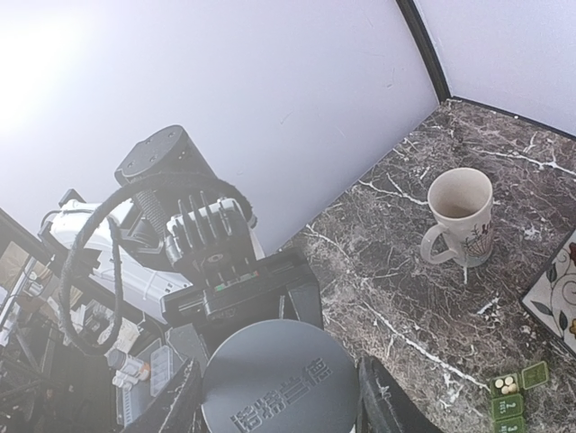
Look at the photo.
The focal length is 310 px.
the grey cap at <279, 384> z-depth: 8.3cm
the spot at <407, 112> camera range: 73.5cm
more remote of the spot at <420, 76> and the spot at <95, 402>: The spot at <95, 402>
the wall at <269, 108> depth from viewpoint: 61.7cm
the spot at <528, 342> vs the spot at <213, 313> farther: The spot at <528, 342>
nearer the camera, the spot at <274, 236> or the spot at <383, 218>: The spot at <383, 218>
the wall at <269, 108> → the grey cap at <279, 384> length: 60.0cm
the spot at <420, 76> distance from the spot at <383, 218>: 42.5cm
